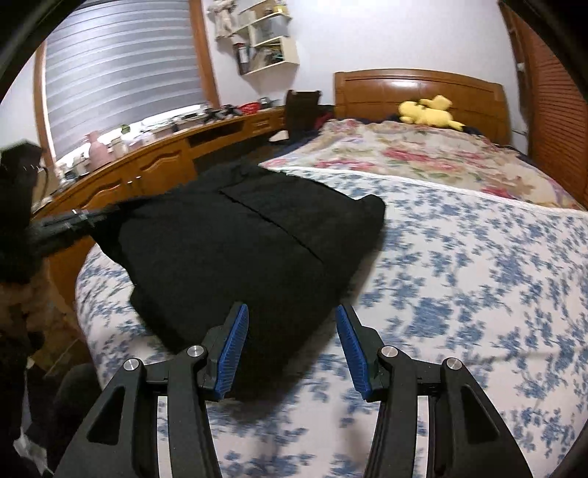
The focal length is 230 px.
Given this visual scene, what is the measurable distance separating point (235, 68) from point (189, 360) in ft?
8.95

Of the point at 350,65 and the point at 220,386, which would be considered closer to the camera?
the point at 220,386

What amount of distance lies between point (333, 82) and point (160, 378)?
98.15 inches

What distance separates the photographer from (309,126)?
171.6cm

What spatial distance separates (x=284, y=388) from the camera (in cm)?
19.1

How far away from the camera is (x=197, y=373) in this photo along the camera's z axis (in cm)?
6.8

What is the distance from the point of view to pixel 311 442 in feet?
0.47

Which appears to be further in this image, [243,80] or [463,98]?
[243,80]

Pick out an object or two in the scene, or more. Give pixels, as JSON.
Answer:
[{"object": "black garment", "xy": [235, 235]}, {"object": "bed", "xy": [459, 294]}]

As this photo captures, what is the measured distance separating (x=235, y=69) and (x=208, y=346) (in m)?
2.71

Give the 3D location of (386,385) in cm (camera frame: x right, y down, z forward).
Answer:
(3.0, 4.3, 6.4)

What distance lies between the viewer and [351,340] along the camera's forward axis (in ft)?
0.29

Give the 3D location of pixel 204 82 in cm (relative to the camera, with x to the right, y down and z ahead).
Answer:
(-84.2, -162.1, 172.4)

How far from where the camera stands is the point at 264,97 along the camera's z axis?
86.75 inches

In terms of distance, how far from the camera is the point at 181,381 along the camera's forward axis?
61 mm

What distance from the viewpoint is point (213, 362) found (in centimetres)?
7.2

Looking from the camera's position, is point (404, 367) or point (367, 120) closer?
point (404, 367)

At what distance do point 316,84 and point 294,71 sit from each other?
0.931ft
